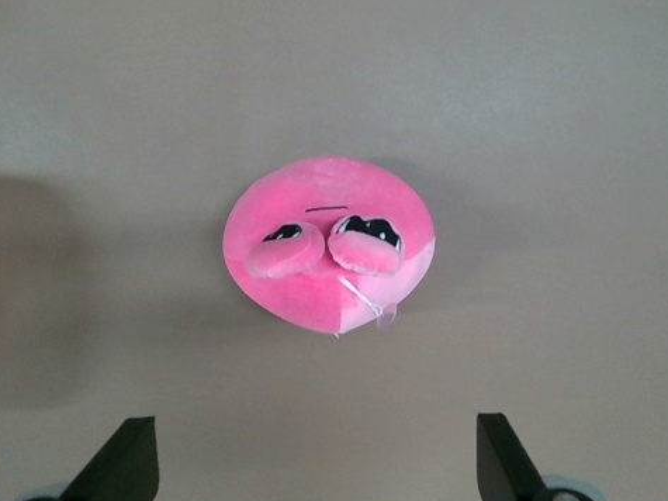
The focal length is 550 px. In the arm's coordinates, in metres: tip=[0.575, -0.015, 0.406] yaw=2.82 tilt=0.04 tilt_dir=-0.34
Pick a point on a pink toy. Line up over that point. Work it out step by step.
Pink toy: at (329, 237)
Where the gripper would land: (348, 270)
Offset right in the picture ≈ -0.015 m
Offset up in the picture ≈ 0.022 m
Picture right, in the arm's axes = (cos(yaw), sin(yaw)) = (cos(2.82), sin(2.82)) = (-0.949, 0.316)
Picture up, in the arm's axes = (-sin(yaw), cos(yaw)) = (-0.316, -0.949)
Move = offset right × picture right + offset up × picture up = -0.015 × (-0.949, 0.316) + 0.022 × (-0.316, -0.949) = (0.007, -0.026) m
Goal = tip + move = (0.575, -0.015) + (0.007, -0.026) = (0.582, -0.041) m
Distance to move = √(0.007² + (-0.026)²) = 0.027 m
Already lined up (within 0.02 m)? 0.027 ≥ 0.02, so no
